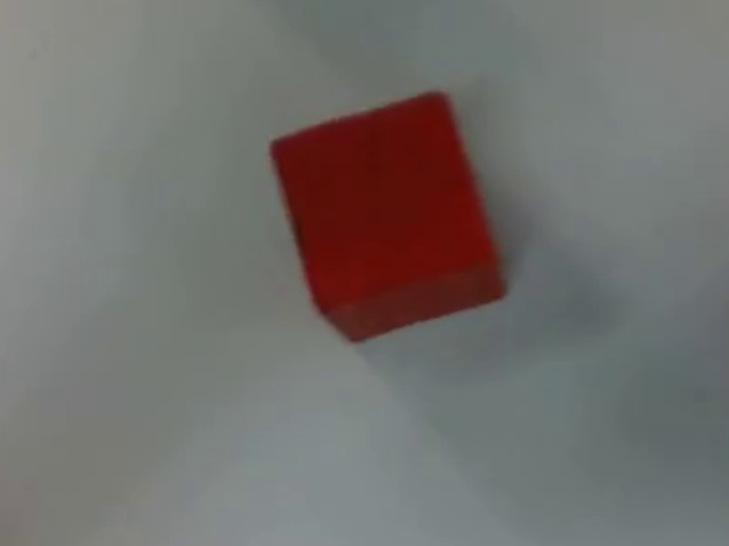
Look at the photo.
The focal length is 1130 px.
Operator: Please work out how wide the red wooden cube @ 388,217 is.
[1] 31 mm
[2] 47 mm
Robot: [2]
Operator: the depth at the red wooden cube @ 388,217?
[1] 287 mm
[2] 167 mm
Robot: [1]
